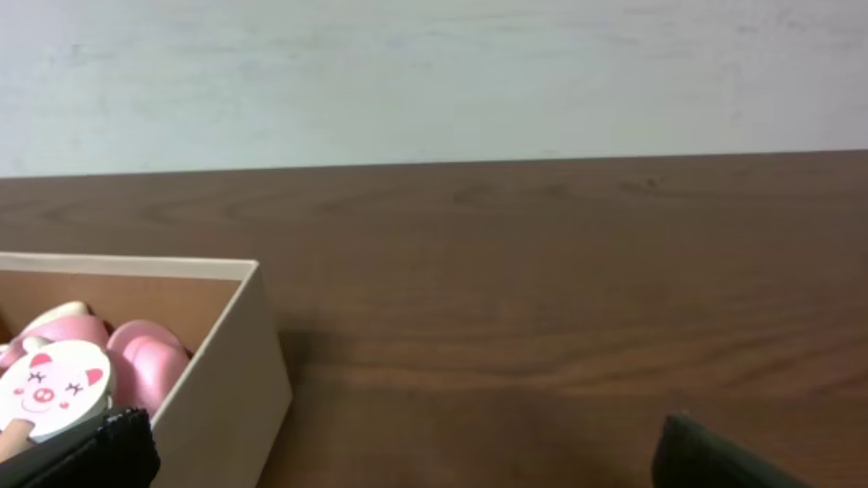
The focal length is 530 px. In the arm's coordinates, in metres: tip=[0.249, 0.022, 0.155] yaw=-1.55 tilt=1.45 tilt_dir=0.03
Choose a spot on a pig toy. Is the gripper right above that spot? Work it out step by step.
Pig toy: pixel (48, 384)
Going straight down, the gripper lands: below the image
Error right in the image ≈ -0.174 m
Error up in the image ≈ 0.116 m
Image right, in the arm's axes = (cos(yaw), sin(yaw)) = (cos(-1.55), sin(-1.55)) = (0.021, -1.000)
Image up, in the arm's axes = (-sin(yaw), cos(yaw)) = (1.000, 0.021)
Move = error right · image right + error up · image up = -0.174 · (0.021, -1.000) + 0.116 · (1.000, 0.021) = (0.112, 0.176) m
New position = tip + move = (0.249, 0.022) + (0.112, 0.176) = (0.361, 0.198) m
Length of the move = √(0.112² + 0.176²) = 0.209 m
Lined up (within 0.02 m)? 0.209 ≥ 0.02, so no
